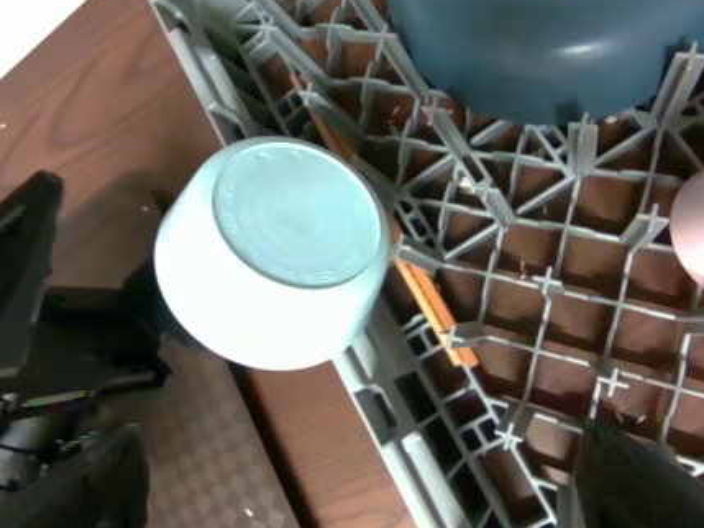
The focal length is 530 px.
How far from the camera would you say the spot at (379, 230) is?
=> 0.253 m.
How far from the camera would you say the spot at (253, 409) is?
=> 0.404 m.
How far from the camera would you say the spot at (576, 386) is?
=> 0.312 m.
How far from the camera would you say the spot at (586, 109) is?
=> 0.276 m.
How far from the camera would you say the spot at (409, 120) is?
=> 0.360 m.
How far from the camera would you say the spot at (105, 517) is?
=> 0.079 m.
